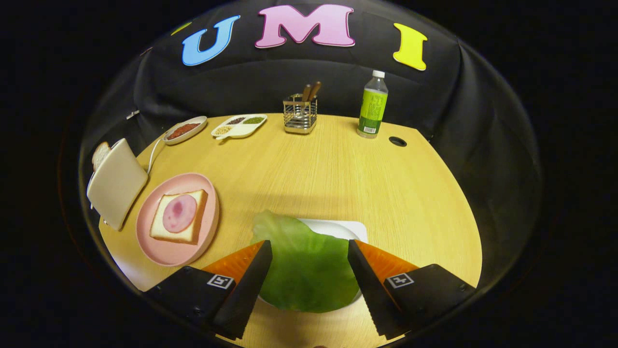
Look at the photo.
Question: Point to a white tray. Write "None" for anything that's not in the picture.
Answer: <345, 228>

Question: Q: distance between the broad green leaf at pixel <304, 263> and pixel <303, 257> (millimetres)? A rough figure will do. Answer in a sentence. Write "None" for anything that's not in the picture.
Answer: The broad green leaf at pixel <304, 263> and pixel <303, 257> are 7 millimeters apart.

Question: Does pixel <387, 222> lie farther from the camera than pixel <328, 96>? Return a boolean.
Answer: false

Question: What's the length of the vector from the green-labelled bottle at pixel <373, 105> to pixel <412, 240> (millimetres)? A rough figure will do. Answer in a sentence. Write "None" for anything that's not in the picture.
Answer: The Euclidean distance from the green-labelled bottle at pixel <373, 105> to pixel <412, 240> measures 349 millimeters.

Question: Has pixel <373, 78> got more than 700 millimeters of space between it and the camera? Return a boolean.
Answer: false

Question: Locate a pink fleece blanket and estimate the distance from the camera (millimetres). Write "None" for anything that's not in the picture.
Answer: None

